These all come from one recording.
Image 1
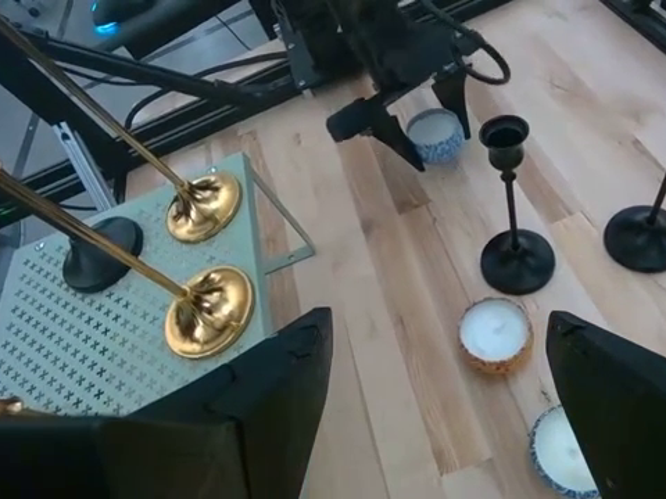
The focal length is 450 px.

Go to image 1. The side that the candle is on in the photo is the right.
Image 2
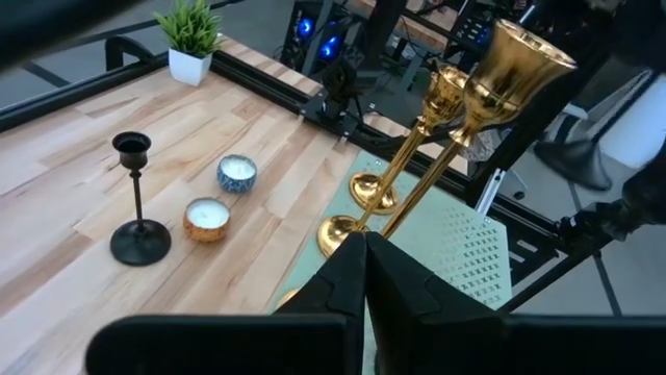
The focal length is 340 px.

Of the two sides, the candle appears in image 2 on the left.
